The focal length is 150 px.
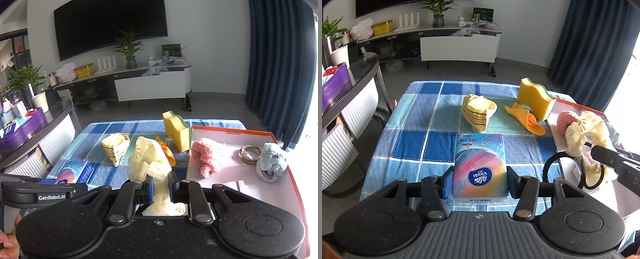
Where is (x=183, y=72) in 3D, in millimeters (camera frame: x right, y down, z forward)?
(192, -530, 1086)

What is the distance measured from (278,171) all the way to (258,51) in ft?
4.432

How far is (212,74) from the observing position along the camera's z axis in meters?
1.461

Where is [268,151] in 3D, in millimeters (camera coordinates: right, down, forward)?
(215, 24, 233)

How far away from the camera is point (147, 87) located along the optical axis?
1190mm

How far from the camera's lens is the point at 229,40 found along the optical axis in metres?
1.182

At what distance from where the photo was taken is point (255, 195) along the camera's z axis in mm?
234

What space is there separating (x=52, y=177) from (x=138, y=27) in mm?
1492

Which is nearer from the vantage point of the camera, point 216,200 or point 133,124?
point 216,200

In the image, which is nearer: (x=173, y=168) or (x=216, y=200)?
(x=216, y=200)

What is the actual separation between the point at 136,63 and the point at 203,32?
790mm

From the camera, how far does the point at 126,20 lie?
1120 millimetres

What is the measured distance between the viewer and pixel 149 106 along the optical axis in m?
1.569

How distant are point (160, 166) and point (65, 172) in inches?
6.57

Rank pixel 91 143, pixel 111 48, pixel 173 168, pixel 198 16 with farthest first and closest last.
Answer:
pixel 111 48, pixel 198 16, pixel 91 143, pixel 173 168

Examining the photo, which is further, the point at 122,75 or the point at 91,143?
the point at 122,75

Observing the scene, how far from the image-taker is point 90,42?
4.213 feet

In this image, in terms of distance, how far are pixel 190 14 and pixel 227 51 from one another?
556 millimetres

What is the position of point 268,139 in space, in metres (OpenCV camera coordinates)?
(0.294, 0.000, 0.319)

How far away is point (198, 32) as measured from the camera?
119.1cm

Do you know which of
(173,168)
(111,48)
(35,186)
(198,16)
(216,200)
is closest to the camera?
(216,200)

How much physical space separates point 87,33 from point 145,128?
1.573 m

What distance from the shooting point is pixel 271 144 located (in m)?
0.251
